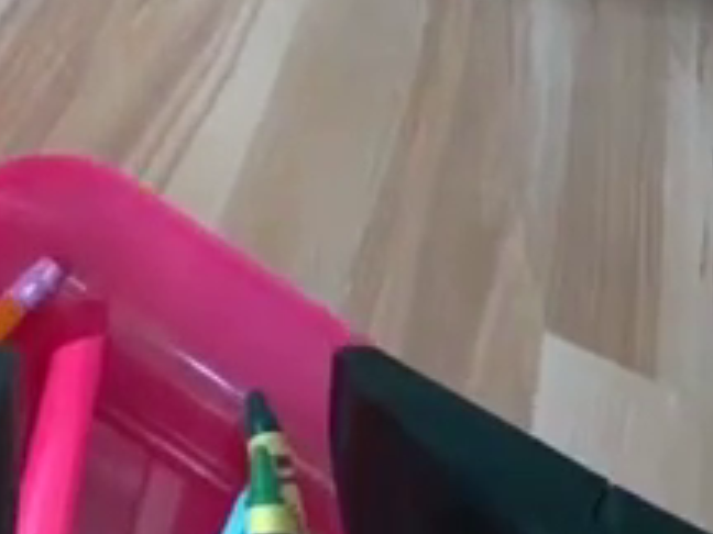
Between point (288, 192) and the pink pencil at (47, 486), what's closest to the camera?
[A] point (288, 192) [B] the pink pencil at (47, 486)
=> [B]
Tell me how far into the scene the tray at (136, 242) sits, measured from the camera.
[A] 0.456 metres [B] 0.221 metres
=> [B]
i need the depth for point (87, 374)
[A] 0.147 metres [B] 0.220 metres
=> [B]
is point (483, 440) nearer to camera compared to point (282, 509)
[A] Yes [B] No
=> [A]
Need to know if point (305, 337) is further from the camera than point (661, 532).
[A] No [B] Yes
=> [B]
